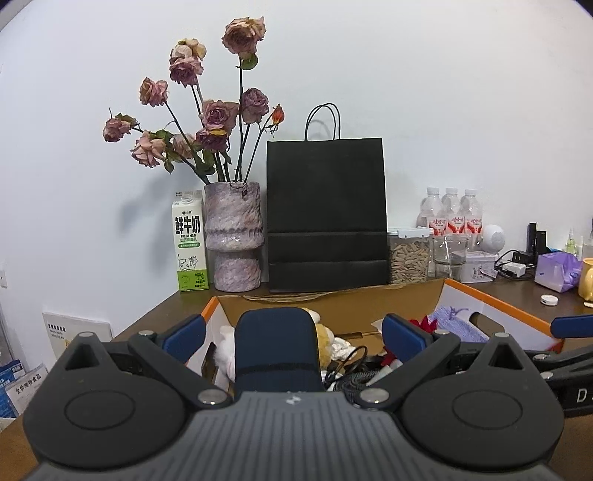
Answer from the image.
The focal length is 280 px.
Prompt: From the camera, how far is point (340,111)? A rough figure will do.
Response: ~25 inches.

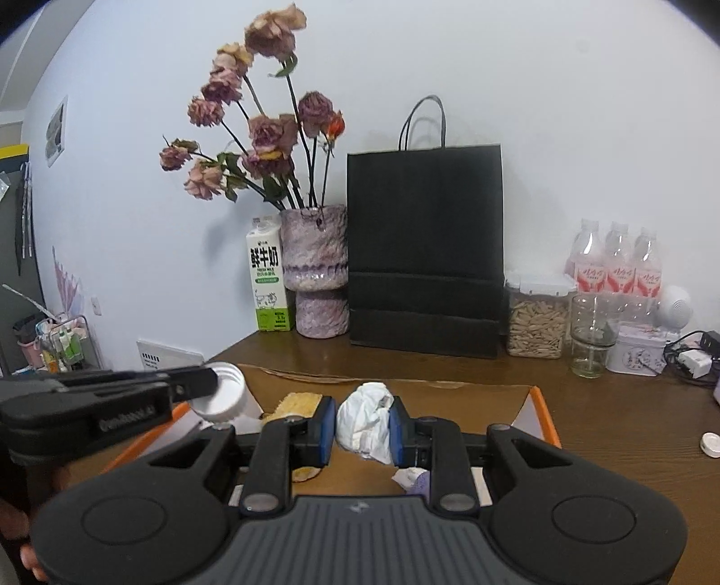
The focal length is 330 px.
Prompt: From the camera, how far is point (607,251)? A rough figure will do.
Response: ~18 inches.

